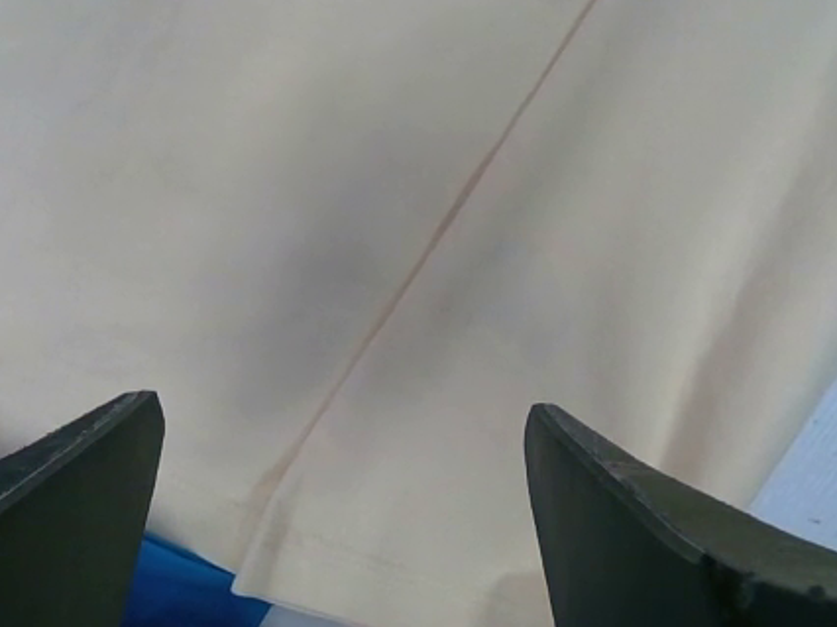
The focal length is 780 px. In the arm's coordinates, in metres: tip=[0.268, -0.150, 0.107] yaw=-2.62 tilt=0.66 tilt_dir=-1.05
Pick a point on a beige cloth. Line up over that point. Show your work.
Beige cloth: pixel (105, 122)
Going straight down, the gripper lands at: (355, 314)
Offset right in the picture ≈ -0.074 m
Offset up in the picture ≈ 0.058 m
Picture right, in the arm's axes = (cos(yaw), sin(yaw)) = (cos(-2.62), sin(-2.62)) = (-0.867, -0.498)
Picture up, in the arm's axes = (-sin(yaw), cos(yaw)) = (0.498, -0.867)
Move = offset right × picture right + offset up × picture up = -0.074 × (-0.867, -0.498) + 0.058 × (0.498, -0.867) = (0.093, -0.013) m
Target = tip + move = (0.268, -0.150) + (0.093, -0.013) = (0.361, -0.163) m
Distance to move = √(0.093² + (-0.013)²) = 0.094 m
Lined up to begin with (within 0.02 m)? 0.094 ≥ 0.02, so no
